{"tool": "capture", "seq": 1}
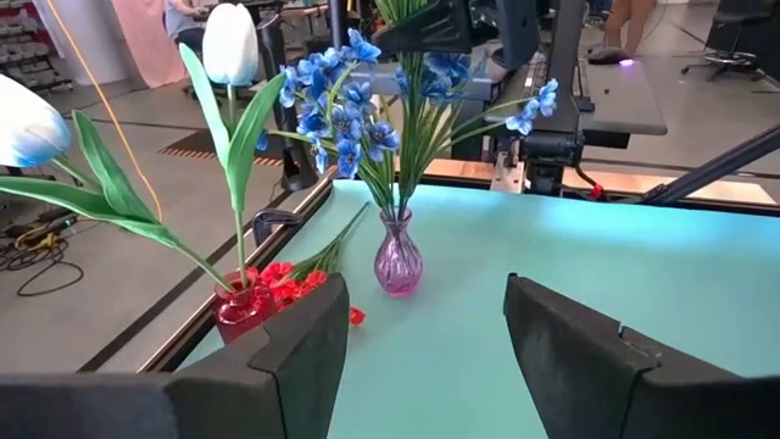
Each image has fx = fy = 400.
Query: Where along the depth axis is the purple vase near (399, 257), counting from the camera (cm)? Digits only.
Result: 46.3
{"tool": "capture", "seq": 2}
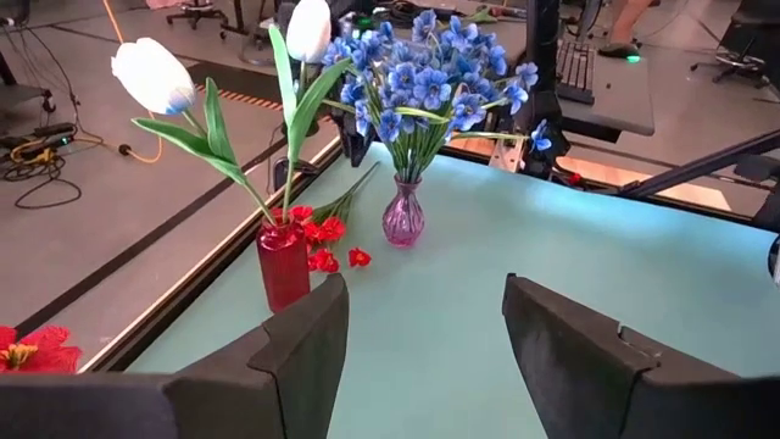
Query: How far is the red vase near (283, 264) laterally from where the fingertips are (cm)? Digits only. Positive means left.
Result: 12.9
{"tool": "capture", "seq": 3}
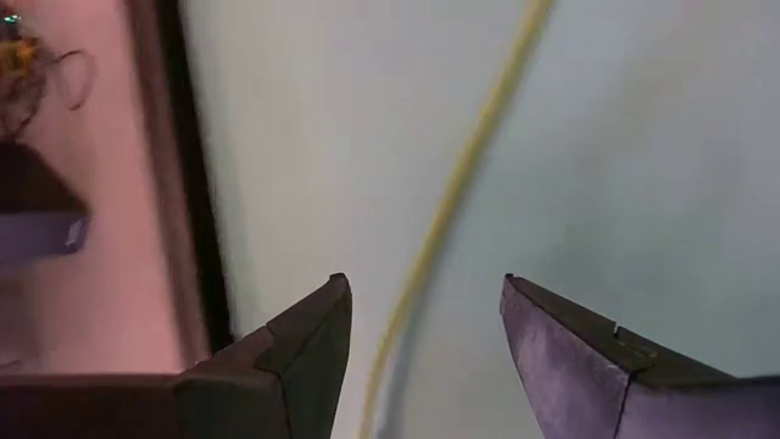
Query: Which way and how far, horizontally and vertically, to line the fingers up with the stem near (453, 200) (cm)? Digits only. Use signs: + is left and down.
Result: [-0.9, -2.0]
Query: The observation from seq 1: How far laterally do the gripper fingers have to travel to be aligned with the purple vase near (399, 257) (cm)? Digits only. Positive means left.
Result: 0.5
